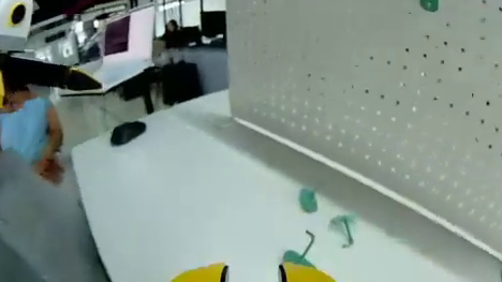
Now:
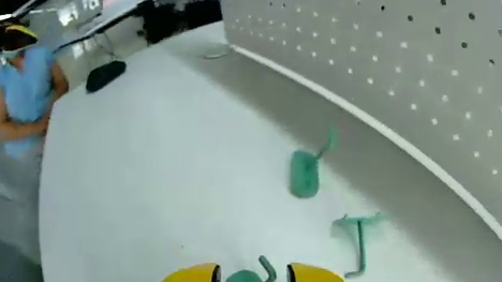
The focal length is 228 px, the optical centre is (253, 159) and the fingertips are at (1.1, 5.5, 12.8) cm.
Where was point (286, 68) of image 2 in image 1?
[284, 138]
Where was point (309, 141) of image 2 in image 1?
[306, 182]
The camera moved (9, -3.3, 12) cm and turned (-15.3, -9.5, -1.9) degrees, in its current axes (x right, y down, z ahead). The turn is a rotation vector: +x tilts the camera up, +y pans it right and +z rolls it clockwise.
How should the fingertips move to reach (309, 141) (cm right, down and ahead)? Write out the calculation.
In image 1: (306, 182)
Lens distortion: small
Without the rotation = (306, 182) rotated by (15.3, 9.5, 1.9) degrees = (349, 123)
Disparity in x = 349 - 309 = 40 px
Pixels from centre = 349 - 253 = 96 px
Depth = (focal length × move right - pixels from centre × move ahead) / disparity = (228 × 9 - 96 × 12) / 40 = (2052 - 1152) / 40 = 900 / 40 = 22.5 cm
Right of the camera ≈ 5.7 cm
Down from the camera ≈ -1.9 cm
From the fingertips = (right, down, depth) - fingertips = (5.7, -1.9, 22.5) - (1.1, 5.5, 12.8) = (4.6, -7.4, 9.7) cm
Between the fingers? no
